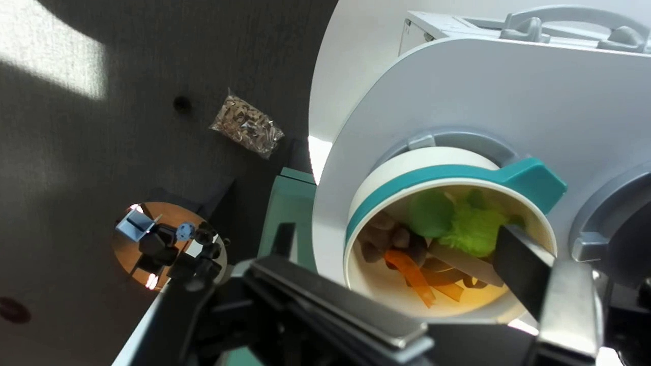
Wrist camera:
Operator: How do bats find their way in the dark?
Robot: Many bats make high-pitched calls and listen for the echoes.
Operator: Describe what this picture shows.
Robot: A robot gripper is over a white and teal container of colourful items on a pale surface, with a dark floor, a clear packet and a brown round container of small objects to the left.
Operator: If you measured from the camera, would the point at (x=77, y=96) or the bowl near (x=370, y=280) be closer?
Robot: bowl near (x=370, y=280)
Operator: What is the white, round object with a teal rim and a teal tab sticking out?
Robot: A pot or bowl
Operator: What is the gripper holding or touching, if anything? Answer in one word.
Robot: Container
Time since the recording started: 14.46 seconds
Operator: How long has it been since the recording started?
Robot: 14.46 seconds
